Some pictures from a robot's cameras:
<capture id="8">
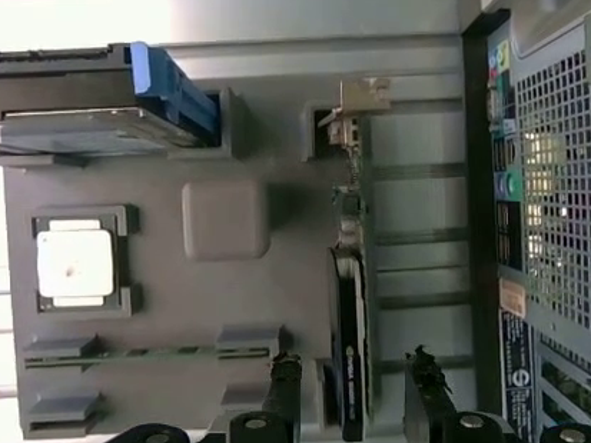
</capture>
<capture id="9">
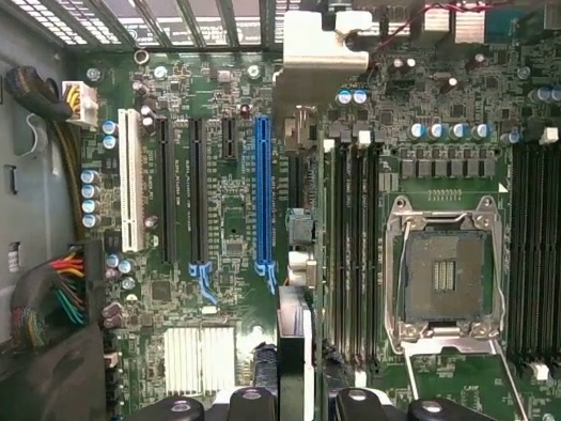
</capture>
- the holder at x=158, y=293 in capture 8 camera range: 34.1 cm
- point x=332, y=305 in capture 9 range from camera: 26.8 cm
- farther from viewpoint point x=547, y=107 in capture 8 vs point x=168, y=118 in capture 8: point x=547, y=107 in capture 8
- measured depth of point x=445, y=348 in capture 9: 26.4 cm
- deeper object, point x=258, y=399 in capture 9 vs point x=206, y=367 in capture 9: point x=206, y=367 in capture 9
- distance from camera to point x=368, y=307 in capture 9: 26.9 cm
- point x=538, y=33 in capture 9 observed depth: 25.5 cm
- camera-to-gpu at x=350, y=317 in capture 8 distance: 26.3 cm
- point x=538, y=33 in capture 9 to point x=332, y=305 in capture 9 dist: 20.5 cm
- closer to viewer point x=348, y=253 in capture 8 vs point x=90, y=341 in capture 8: point x=348, y=253 in capture 8
